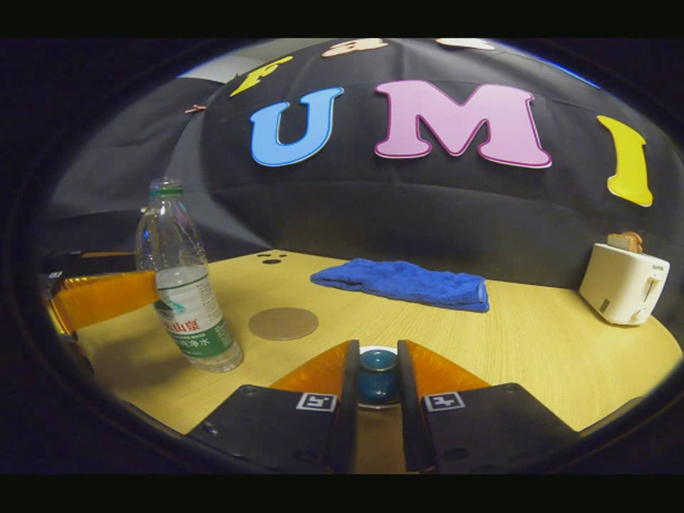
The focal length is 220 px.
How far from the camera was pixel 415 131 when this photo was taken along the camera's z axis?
37.3cm

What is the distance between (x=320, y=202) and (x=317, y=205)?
1.6 centimetres

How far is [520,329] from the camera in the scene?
8.42 inches

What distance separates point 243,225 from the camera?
685 mm

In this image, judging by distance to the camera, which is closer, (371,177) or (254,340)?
(254,340)

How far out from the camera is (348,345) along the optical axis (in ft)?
0.440

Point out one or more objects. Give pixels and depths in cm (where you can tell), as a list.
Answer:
- round brown coaster (283,323): 27.9 cm
- folded blue towel (405,283): 40.1 cm
- blue teacup lid (377,377): 10.4 cm
- white toaster (624,281)
- table (533,335): 19.1 cm

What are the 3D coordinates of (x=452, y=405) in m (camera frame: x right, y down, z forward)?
(0.037, 0.061, 0.051)

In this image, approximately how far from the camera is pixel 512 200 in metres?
0.333

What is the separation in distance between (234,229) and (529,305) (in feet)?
2.861

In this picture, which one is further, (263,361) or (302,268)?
(302,268)

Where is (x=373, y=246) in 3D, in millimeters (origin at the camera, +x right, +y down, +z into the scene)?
(81, -29, 557)

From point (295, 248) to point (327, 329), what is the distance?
0.475 meters

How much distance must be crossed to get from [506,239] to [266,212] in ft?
2.316

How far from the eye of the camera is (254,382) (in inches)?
6.24

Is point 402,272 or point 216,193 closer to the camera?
point 402,272

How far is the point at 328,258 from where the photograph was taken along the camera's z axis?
2.111 ft

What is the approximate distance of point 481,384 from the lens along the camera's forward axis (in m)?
0.064
